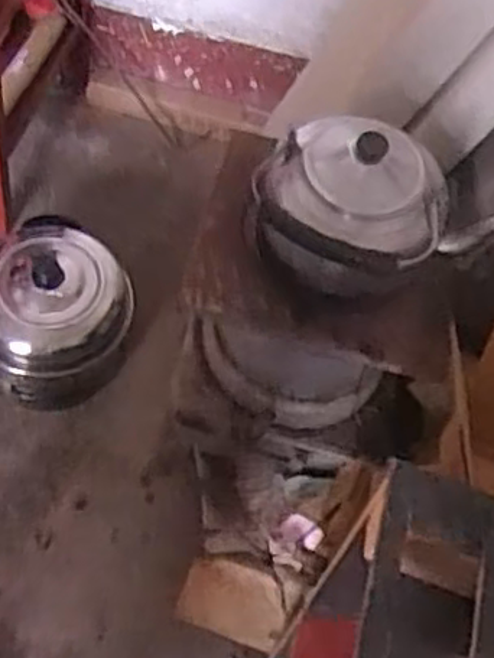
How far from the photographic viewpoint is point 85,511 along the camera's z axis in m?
1.500

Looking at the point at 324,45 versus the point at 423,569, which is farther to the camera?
the point at 324,45

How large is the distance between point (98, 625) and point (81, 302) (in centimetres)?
49.2

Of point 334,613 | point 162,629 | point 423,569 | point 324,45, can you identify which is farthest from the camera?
point 324,45

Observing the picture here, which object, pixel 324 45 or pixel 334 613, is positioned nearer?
pixel 334 613

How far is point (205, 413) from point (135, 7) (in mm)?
843

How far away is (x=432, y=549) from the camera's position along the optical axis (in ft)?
2.577

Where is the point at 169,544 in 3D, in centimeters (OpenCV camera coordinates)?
(-12.9, 33.9, 149.6)

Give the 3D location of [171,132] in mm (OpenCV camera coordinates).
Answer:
(-162, -426, 1884)

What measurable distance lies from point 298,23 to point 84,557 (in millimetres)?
1024

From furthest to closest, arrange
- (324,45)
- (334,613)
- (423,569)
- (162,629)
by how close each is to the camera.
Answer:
(324,45) > (162,629) > (334,613) > (423,569)

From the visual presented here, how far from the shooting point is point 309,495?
1450 millimetres

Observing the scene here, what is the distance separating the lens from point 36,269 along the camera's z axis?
143.3 cm

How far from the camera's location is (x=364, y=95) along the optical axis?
133.9 centimetres

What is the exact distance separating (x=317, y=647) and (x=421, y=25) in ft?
2.579

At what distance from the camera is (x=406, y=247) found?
3.609ft

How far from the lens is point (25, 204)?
1.755 m

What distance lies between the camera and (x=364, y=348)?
1216 millimetres

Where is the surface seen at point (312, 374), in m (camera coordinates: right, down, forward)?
(0.094, 0.063, 1.371)

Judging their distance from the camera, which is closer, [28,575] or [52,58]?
[28,575]

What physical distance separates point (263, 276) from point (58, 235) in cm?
46.3

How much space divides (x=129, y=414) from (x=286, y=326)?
15.64 inches

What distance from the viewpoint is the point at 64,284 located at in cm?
146.2
